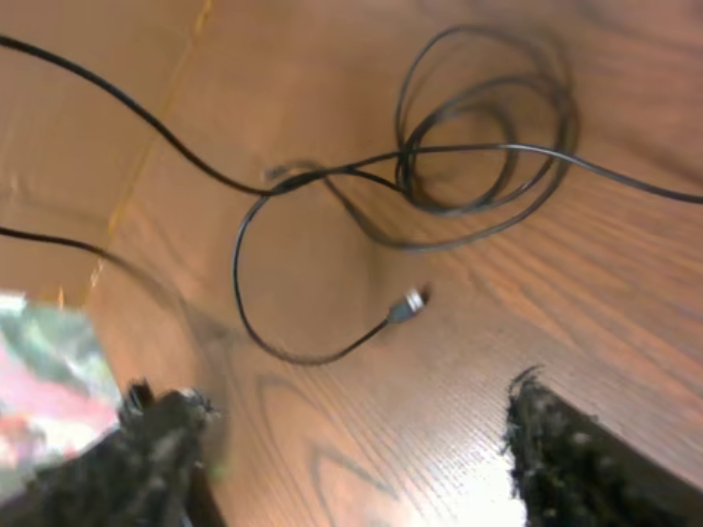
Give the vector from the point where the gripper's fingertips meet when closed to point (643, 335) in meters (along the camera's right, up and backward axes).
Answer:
(0.186, -0.011, -0.207)

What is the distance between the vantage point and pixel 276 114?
2.096 ft

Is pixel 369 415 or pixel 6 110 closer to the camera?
pixel 369 415

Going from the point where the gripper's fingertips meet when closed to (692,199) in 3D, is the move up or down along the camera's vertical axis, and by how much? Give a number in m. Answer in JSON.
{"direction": "up", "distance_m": 0.074}

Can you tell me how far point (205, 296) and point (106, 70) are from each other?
1.591 ft

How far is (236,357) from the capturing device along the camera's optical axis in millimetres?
580

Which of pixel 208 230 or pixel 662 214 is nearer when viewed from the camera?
pixel 662 214

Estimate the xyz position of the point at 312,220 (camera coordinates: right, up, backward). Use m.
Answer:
(-0.044, 0.049, -0.540)

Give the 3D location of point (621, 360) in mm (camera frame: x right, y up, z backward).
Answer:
(172, -62, -306)

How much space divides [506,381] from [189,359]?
0.45 metres

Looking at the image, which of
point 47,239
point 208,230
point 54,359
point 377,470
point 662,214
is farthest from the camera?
point 54,359

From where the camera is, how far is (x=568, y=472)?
71mm

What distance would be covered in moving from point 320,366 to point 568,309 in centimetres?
24.7

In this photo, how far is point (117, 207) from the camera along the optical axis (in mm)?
945

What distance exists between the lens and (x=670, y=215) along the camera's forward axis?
30.6cm

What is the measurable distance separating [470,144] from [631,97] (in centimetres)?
12.5

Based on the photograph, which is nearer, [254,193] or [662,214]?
[662,214]

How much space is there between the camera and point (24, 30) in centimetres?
73.4

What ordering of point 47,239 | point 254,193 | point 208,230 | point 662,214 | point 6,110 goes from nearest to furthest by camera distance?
point 662,214 < point 254,193 < point 208,230 < point 6,110 < point 47,239

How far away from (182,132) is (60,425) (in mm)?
774

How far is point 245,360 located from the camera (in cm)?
56.7

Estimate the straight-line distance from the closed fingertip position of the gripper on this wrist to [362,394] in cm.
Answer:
35.5

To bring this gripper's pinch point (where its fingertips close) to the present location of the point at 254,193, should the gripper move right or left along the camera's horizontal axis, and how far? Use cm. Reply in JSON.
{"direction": "left", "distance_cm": 12.8}

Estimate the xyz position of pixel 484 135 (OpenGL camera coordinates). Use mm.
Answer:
(114, 111, -412)

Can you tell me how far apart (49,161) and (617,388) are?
929mm

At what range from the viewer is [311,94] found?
0.60 meters

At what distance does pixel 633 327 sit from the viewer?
30.6 cm
